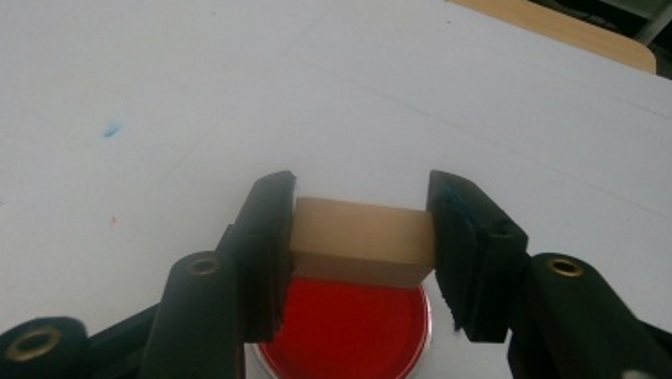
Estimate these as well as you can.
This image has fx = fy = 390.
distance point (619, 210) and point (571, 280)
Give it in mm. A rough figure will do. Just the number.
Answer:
218
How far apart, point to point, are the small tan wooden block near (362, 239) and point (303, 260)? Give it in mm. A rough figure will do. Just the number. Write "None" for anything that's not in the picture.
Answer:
14
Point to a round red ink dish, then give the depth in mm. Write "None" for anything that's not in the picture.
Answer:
(344, 340), 156 mm
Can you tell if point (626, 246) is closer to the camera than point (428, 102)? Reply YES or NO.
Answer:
YES
